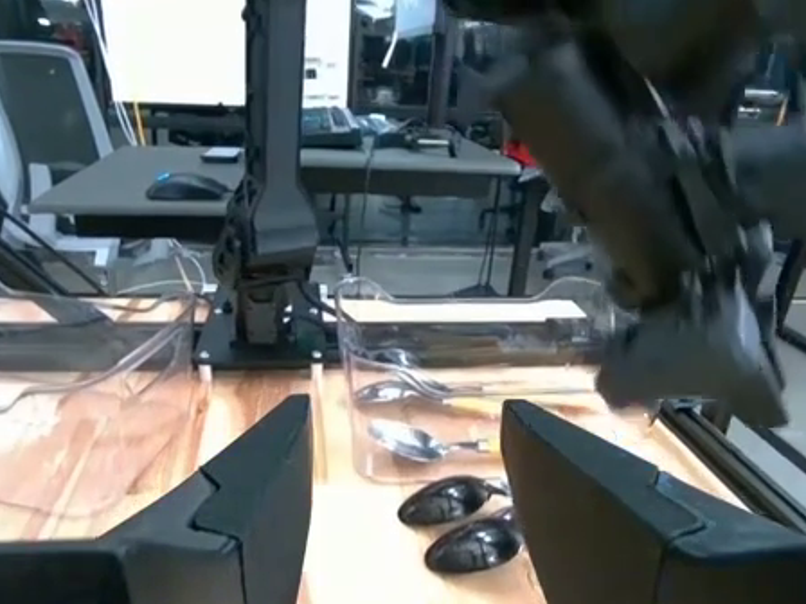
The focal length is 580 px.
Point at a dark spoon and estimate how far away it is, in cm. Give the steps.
Position in the image: (483, 543)
Endpoints: (464, 526), (480, 570)
Size in pixels = sqrt((480 - 464)**2 + (570 - 526)**2) = 47 px
Real size ~ 2.7 cm
Distance from the camera = focal length * real size / size in pixels = 580 * 2.7 / 47 = 33.3 cm
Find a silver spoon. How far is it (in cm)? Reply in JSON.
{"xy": [398, 437], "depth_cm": 45.2}
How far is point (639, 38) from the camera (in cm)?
21.3
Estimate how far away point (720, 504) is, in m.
0.067
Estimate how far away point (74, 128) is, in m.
1.828
